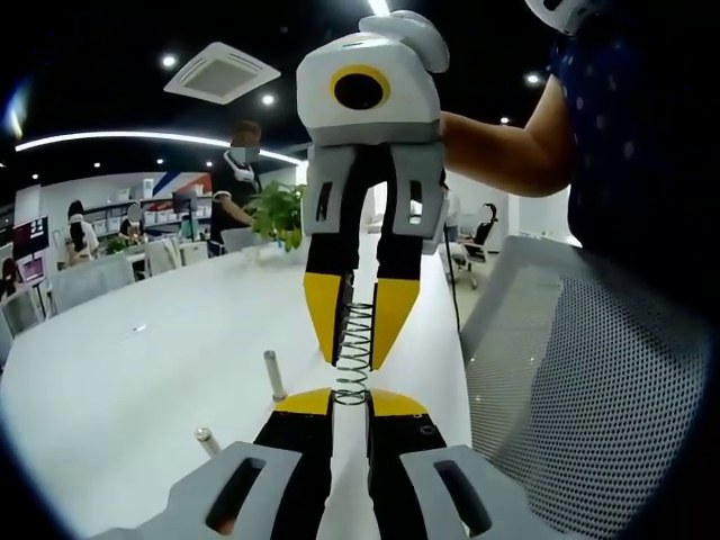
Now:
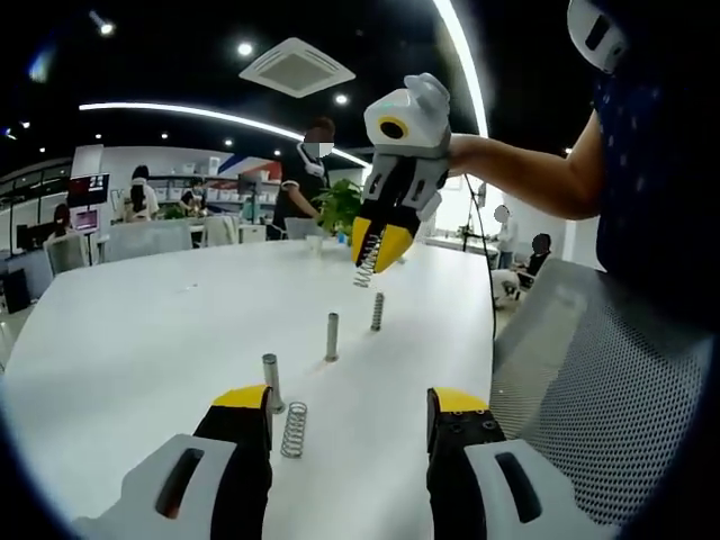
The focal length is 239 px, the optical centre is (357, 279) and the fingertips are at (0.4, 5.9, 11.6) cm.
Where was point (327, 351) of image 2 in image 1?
[274, 391]
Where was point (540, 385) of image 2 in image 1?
[522, 379]
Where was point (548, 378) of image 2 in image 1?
[530, 371]
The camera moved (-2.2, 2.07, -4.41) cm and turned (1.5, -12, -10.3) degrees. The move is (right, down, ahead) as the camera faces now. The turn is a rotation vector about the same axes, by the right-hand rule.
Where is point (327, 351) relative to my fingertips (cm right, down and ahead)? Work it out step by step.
Match in image 1: (274, 391)
Lens distortion: too large to triangulate
Depth by eye ≈ 26.9 cm
Right of the camera ≈ -3.4 cm
Down from the camera ≈ 8.4 cm
From the fingertips = (right, down, depth) - fingertips = (-3.4, 8.4, 26.9) - (0.4, 5.9, 11.6) = (-3.8, 2.5, 15.3) cm
If I closed now, would that point be between the fingertips? no
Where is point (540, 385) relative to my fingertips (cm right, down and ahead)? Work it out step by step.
Match in image 1: (522, 379)
Lens distortion: too large to triangulate
Depth by eye ≈ 19.0 cm
Right of the camera ≈ 20.8 cm
Down from the camera ≈ 12.0 cm
From the fingertips = (right, down, depth) - fingertips = (20.8, 12.0, 19.0) - (0.4, 5.9, 11.6) = (20.4, 6.1, 7.4) cm
If I closed now, would that point be between the fingertips? no
